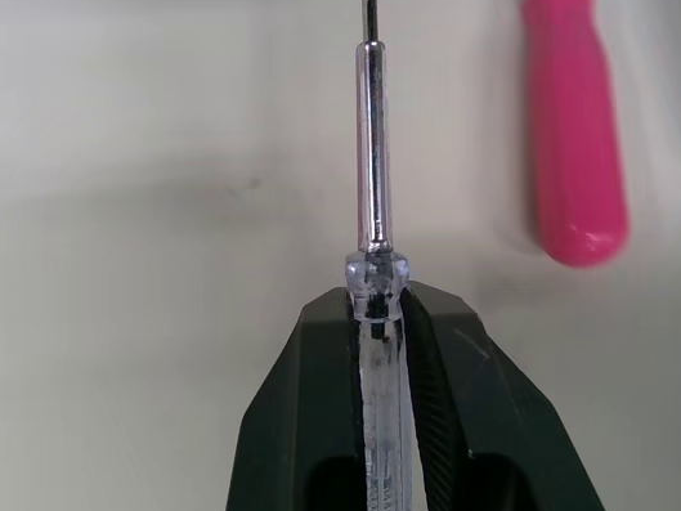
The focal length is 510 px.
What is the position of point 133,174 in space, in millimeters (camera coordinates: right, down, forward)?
(-55, -21, 132)

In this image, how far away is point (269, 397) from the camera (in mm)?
67

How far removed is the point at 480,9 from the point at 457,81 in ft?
0.079

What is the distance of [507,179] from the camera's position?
0.454 feet

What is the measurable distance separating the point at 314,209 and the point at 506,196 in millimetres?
52

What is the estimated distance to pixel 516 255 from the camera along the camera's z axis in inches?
5.36

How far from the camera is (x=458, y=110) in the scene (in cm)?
13.9

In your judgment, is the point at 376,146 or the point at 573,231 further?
the point at 573,231

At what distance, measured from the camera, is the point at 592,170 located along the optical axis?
0.130 meters

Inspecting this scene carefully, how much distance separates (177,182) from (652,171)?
131 millimetres

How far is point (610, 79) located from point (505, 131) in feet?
0.099

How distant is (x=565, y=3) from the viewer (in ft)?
0.467

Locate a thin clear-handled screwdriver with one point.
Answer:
(376, 367)

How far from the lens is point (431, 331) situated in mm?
75

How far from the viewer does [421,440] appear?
80mm

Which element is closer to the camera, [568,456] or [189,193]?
[568,456]

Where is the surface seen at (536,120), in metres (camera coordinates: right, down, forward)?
(0.054, -0.038, 0.141)
